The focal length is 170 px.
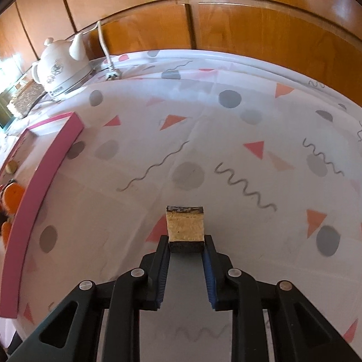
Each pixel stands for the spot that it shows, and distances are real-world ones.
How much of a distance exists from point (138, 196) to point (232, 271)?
0.351 ft

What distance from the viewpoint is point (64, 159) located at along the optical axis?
7.62 inches

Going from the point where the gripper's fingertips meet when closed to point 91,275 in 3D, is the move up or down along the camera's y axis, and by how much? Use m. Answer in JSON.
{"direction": "down", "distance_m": 0.033}

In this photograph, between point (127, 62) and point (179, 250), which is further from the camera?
point (127, 62)

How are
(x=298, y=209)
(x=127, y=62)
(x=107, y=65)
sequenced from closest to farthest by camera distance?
(x=298, y=209) → (x=127, y=62) → (x=107, y=65)

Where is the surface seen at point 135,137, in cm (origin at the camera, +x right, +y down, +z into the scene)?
(-5.5, -5.3, 19.6)

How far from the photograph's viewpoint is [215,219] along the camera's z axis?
0.441 ft

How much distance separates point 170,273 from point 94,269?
0.220 ft

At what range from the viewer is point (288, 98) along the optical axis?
17.5 cm

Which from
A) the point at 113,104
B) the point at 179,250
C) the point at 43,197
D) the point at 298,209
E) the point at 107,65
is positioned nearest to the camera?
the point at 179,250

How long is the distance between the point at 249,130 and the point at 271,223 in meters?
0.110

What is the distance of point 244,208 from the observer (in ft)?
0.447

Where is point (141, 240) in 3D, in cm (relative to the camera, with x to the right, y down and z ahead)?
(-3.3, 4.8, 13.1)

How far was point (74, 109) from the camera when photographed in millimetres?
263

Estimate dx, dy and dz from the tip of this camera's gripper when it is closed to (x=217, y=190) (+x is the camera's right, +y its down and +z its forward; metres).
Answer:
(0.028, -0.038, 0.022)

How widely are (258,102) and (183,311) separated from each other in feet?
0.799

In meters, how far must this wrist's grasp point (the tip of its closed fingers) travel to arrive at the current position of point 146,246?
0.033

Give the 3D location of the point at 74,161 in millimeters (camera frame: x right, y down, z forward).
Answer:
(-137, -28, 188)

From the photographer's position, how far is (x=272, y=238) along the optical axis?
0.390 ft

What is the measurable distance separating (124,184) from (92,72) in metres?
0.433

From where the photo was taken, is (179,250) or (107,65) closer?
(179,250)

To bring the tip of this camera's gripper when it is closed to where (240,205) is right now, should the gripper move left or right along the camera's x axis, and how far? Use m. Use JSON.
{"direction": "right", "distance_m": 0.046}

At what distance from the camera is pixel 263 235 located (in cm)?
12.2

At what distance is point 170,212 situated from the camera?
10.9 centimetres

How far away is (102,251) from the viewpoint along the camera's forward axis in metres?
0.128

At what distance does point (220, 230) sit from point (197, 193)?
38mm
